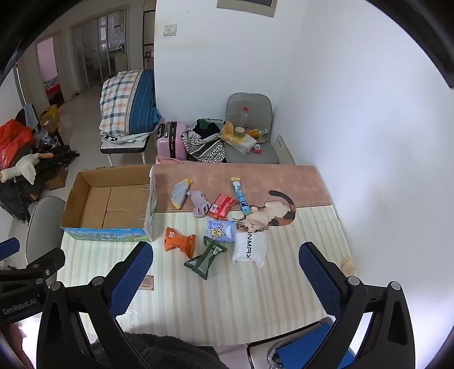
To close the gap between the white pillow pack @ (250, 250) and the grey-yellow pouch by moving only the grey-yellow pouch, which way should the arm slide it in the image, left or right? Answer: right
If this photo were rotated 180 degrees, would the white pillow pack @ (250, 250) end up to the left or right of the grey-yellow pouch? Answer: left
